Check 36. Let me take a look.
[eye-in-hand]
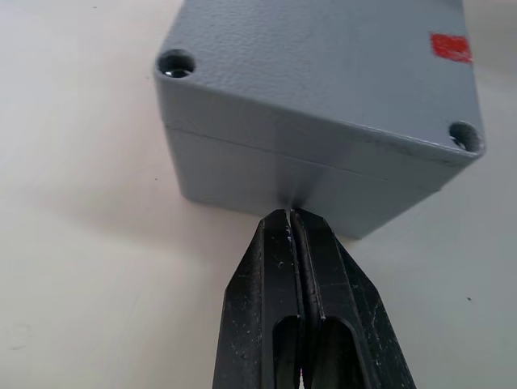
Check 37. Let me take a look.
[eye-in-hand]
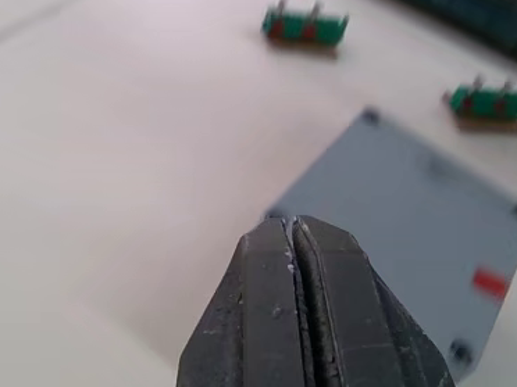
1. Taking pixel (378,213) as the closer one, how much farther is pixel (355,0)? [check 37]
about 186 mm
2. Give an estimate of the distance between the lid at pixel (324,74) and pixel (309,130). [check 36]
about 12 mm
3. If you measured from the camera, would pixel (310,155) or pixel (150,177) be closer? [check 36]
pixel (310,155)
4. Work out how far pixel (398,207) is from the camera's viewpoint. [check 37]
about 183 mm
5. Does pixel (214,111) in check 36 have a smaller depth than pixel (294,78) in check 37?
yes
